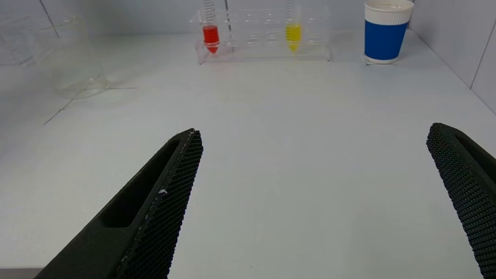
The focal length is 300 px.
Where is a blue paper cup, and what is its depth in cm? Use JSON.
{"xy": [385, 36], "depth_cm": 48.4}
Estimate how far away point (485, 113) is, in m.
0.396
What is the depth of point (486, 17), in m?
0.403
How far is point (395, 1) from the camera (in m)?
0.510
